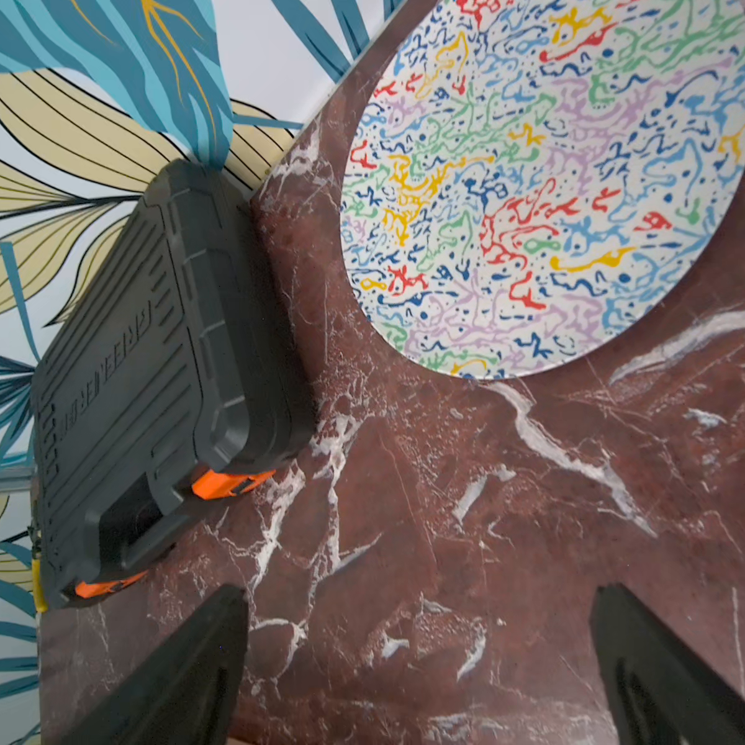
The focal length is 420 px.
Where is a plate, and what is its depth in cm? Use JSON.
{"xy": [549, 151], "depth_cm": 25.3}
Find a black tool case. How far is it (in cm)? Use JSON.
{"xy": [169, 386], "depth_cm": 33.0}
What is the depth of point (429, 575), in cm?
27.5
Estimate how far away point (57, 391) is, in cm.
46.5
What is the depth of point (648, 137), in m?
0.223
